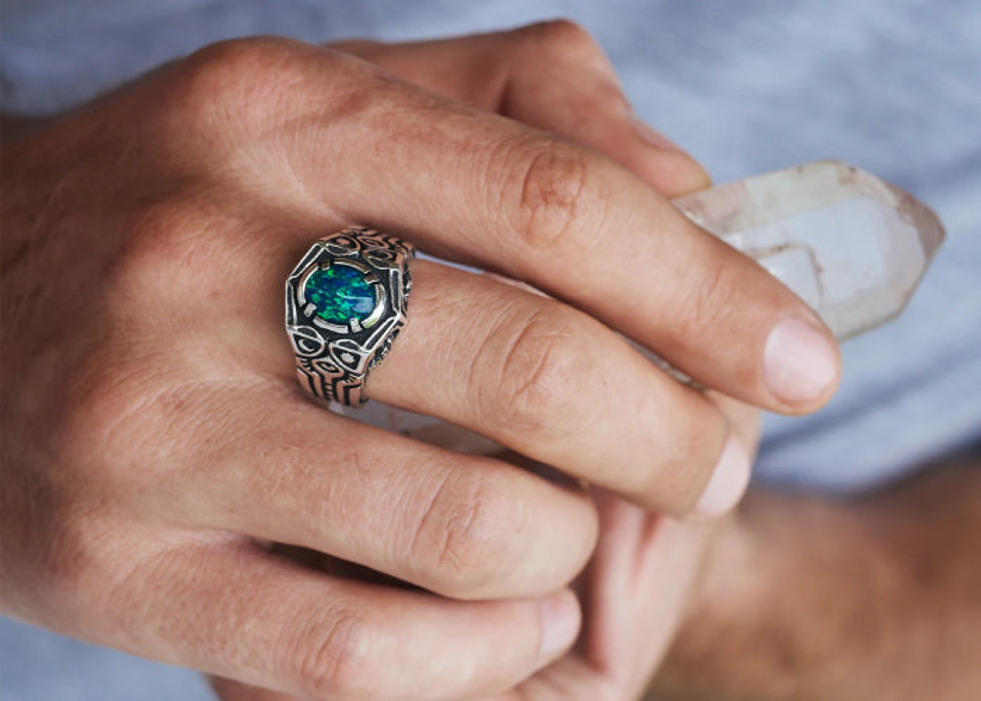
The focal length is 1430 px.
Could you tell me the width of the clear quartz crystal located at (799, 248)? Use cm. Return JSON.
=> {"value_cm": 2.9}
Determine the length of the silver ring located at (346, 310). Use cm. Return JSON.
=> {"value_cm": 2.4}
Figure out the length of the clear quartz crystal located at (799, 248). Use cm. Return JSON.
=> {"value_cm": 9.6}
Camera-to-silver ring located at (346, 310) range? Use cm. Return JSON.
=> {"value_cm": 19.2}
